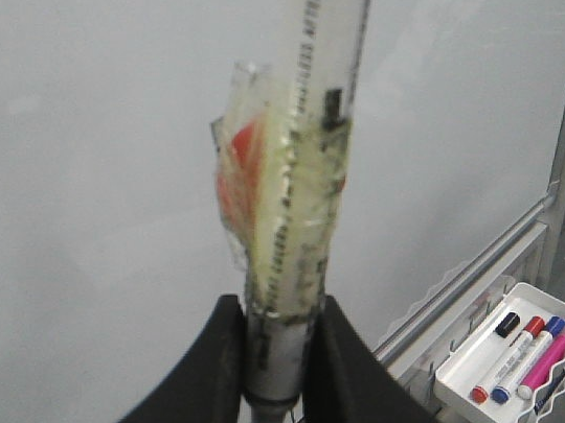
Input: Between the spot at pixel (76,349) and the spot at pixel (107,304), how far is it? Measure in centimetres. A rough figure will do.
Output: Approximately 2 centimetres.
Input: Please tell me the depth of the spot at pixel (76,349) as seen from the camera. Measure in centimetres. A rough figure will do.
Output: Estimated at 21 centimetres.
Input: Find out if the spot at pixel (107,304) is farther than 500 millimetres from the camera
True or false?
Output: False.
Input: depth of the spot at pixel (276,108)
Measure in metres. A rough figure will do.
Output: About 0.09 metres.
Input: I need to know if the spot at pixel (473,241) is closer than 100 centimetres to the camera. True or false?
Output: True.
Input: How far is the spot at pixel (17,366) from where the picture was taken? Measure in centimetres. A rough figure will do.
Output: 20 centimetres.
